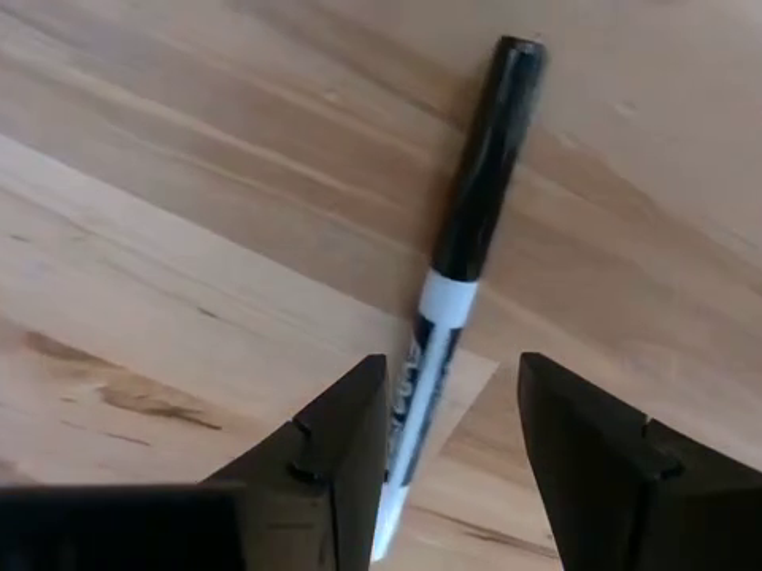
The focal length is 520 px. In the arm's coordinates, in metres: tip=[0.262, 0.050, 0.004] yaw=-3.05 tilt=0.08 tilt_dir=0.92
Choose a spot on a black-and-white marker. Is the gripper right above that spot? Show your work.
Black-and-white marker: pixel (459, 238)
Spot straight below the gripper: (456, 343)
Offset right in the picture ≈ -0.001 m
Offset up in the picture ≈ 0.025 m
Picture right, in the arm's axes = (cos(yaw), sin(yaw)) = (cos(-3.05), sin(-3.05)) = (-0.996, -0.091)
Picture up, in the arm's axes = (-sin(yaw), cos(yaw)) = (0.091, -0.996)
Move = offset right * picture right + offset up * picture up = -0.001 * (-0.996, -0.091) + 0.025 * (0.091, -0.996) = (0.003, -0.025) m
Goal = tip + move = (0.262, 0.050) + (0.003, -0.025) = (0.265, 0.025) m
Length of the move = sqrt(0.003^2 + (-0.025)^2) = 0.025 m
Lined up (within 0.02 m)? 0.025 >= 0.02, so no
